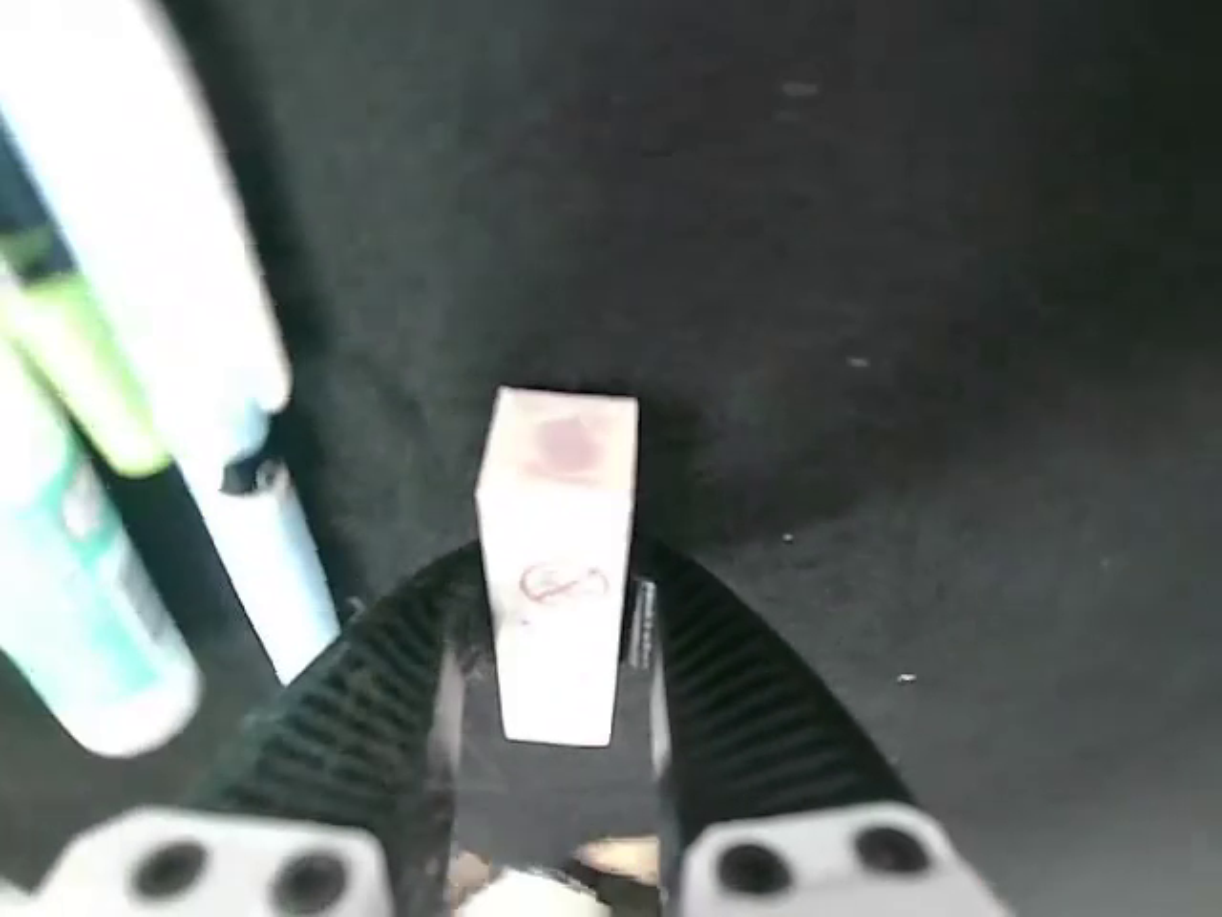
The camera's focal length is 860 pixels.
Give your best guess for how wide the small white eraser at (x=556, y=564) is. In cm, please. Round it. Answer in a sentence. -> The small white eraser at (x=556, y=564) measures 2 cm across.
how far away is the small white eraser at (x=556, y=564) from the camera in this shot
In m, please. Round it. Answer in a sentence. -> The z-distance from the camera to the small white eraser at (x=556, y=564) is 0.11 m.
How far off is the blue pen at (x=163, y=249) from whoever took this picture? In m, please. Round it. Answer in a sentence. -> The z-distance from the camera to the blue pen at (x=163, y=249) is 0.08 m.
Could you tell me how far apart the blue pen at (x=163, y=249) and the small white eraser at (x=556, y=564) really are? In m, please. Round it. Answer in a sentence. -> The actual distance between the blue pen at (x=163, y=249) and the small white eraser at (x=556, y=564) is close to 0.05 m.
